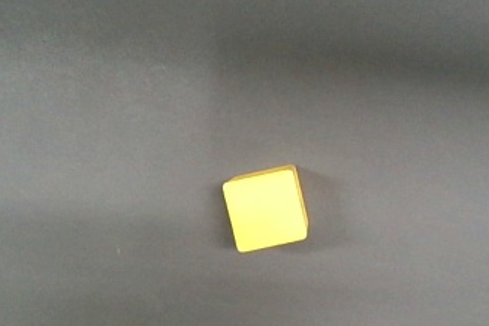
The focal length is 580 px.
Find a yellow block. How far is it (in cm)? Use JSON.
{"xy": [265, 199], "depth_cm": 39.7}
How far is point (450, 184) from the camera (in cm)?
44.3
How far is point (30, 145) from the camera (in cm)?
44.9
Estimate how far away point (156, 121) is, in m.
0.443
